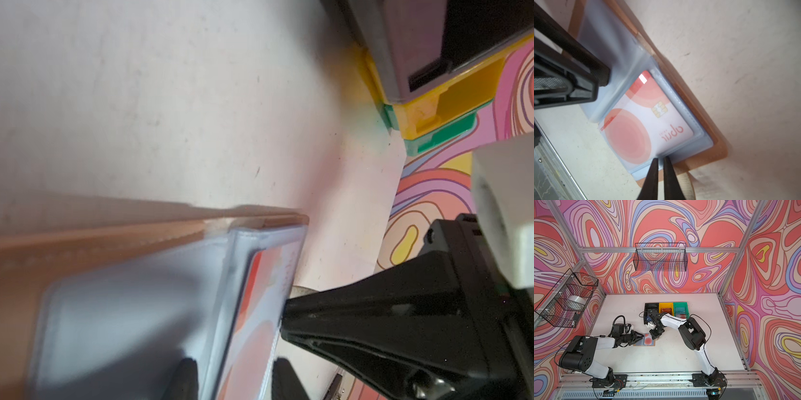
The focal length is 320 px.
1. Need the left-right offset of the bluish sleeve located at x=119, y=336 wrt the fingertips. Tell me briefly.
Approximately 2.5 cm left.
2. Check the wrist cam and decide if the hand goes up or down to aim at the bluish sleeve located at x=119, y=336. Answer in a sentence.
Move the hand up.
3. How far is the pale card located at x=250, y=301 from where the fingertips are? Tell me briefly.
Something like 3.2 cm.
